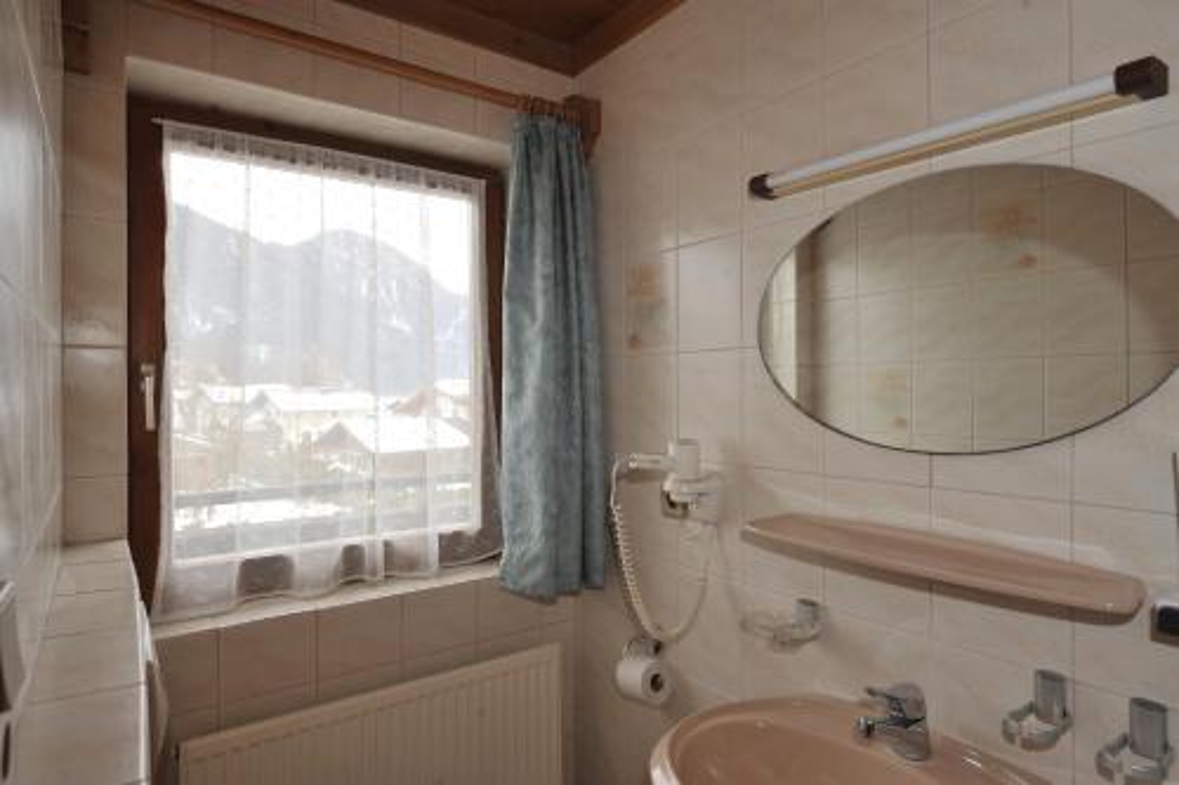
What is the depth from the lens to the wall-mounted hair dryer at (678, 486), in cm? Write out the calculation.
Edges: (610, 481), (721, 481)
True size across the line of sight ≈ 26.0 cm
Size in pixels = 721 − 610 = 111 px
Focal length ≈ 650 px
Distance from the camera = focal length × true size ÷ size in pixels = 650 × 26.0 ÷ 111 = 152.3 cm
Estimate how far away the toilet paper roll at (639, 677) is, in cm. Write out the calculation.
Edges: (614, 680), (671, 680)
True size across the line of sight ≈ 14.1 cm
Size in pixels = 671 − 614 = 57 px
Distance from the camera = focal length × true size ÷ size in pixels = 650 × 14.1 ÷ 57 = 160.8 cm
